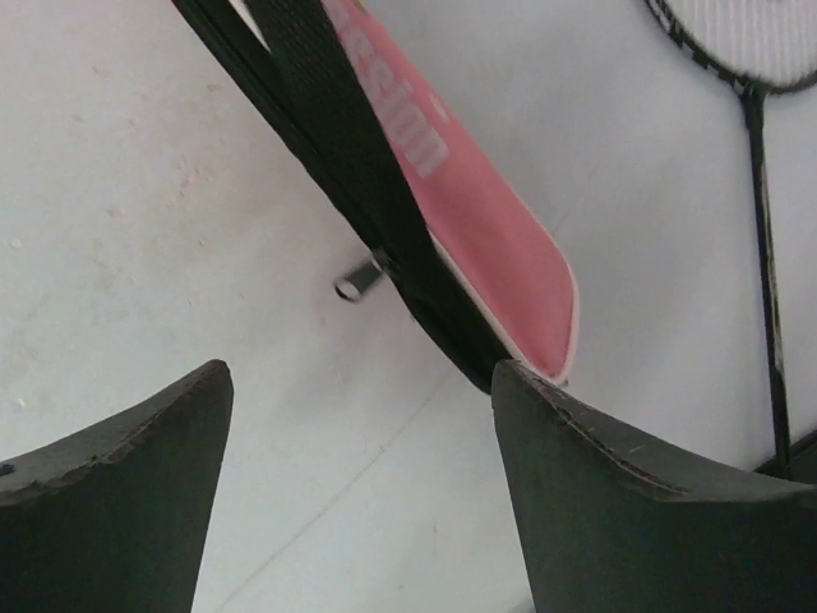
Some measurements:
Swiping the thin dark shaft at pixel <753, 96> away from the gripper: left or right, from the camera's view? Right.
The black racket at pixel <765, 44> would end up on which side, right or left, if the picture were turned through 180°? Left.
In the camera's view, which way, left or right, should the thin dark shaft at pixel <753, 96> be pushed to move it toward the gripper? Left.
